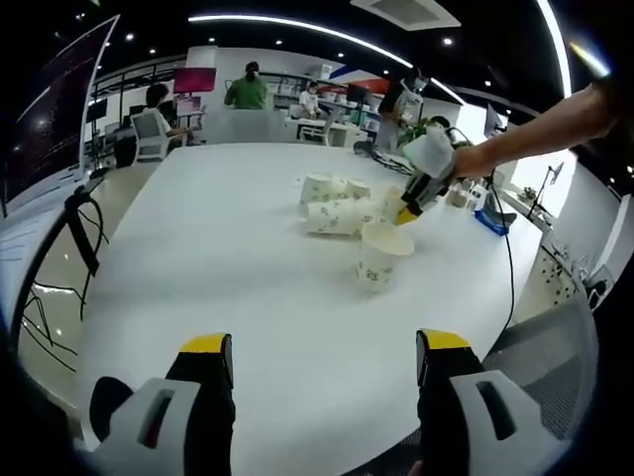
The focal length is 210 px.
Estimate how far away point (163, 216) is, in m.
0.353
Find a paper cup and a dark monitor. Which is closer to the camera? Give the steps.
Paper cup: at (386, 243), depth ~ 26.3 cm
Dark monitor: at (201, 83), depth ~ 178.1 cm
Compare the depths: 26.3 < 178.1
Answer: paper cup
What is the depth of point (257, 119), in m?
0.958
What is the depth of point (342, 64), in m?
4.113
